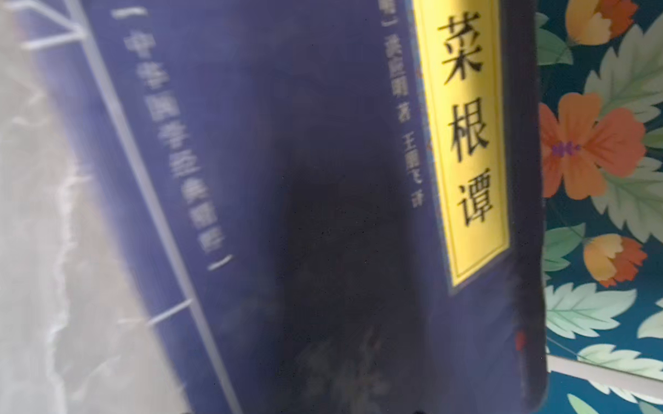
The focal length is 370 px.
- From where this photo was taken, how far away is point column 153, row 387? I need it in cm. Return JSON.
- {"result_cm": 14.9}
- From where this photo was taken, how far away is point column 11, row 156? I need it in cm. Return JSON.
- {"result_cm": 11.7}
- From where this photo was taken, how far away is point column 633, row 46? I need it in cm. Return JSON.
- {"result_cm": 24.7}
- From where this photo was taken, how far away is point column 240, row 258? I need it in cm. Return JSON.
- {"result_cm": 8.1}
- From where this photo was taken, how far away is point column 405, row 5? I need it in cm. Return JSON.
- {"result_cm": 9.9}
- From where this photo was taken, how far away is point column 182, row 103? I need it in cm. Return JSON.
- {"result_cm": 7.0}
